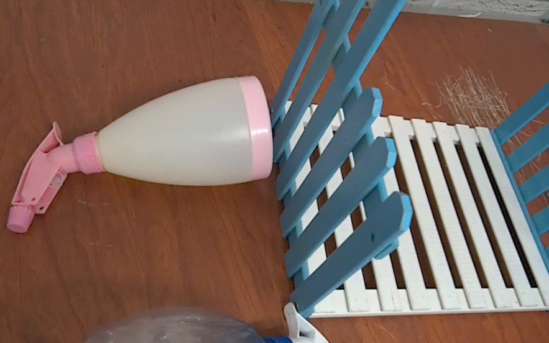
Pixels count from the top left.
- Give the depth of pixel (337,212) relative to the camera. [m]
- It's 0.287 m away.
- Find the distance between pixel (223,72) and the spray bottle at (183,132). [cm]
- 15.6 cm
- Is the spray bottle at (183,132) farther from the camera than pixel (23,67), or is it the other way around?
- It would be pixel (23,67).
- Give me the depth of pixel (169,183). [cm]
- Close to 37.3 cm.
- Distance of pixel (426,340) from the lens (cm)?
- That's 37.1 cm.
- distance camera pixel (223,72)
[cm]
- About 46.3 cm from the camera.
